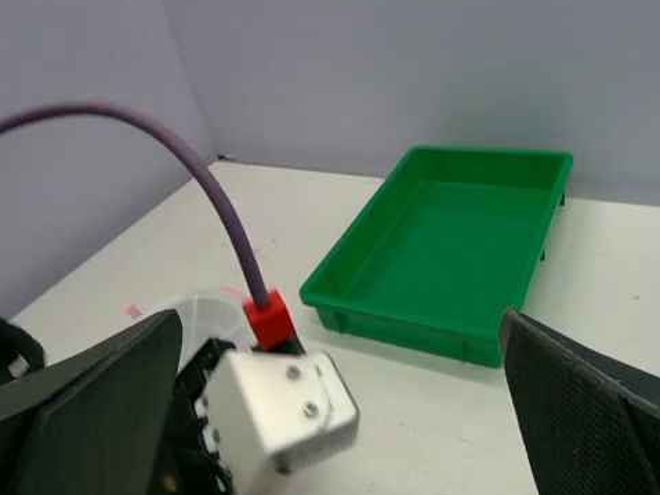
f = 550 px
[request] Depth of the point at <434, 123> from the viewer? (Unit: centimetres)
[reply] 85.9 centimeters
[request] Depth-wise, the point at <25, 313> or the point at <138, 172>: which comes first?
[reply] The point at <25, 313>
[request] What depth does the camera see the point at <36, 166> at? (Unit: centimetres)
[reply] 88.1 centimeters
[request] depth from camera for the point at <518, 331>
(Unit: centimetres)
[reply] 13.3 centimeters
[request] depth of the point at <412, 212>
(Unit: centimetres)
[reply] 82.6 centimeters
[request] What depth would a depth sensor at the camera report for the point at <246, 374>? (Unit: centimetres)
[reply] 23.1 centimeters
